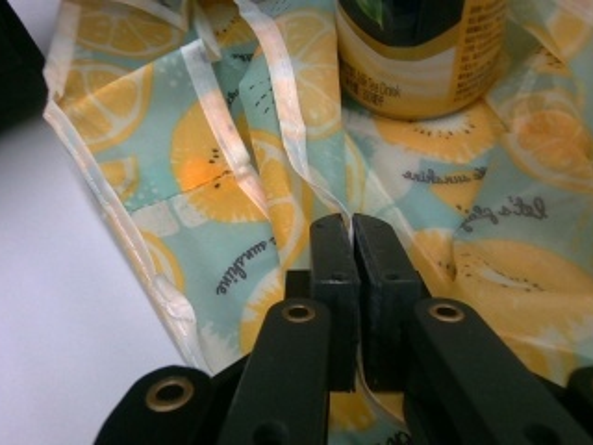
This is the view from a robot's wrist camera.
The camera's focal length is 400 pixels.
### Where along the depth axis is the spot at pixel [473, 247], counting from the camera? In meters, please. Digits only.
0.095

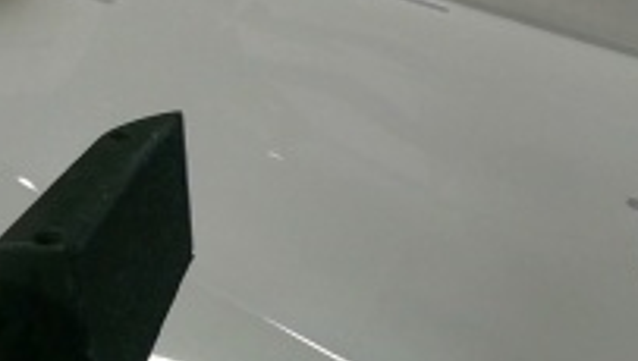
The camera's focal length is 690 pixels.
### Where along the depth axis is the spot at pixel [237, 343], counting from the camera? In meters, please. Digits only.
0.176

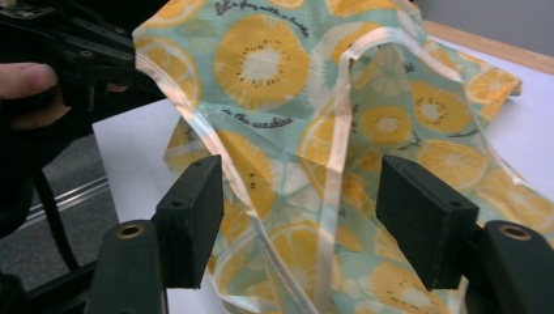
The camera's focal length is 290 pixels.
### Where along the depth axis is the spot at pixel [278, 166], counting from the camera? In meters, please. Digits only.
0.151

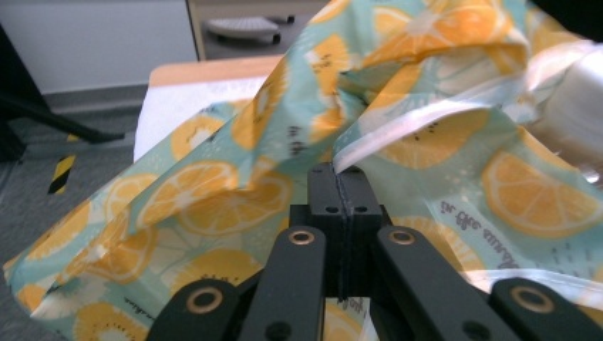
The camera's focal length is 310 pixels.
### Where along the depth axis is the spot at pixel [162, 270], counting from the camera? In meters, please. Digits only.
0.148

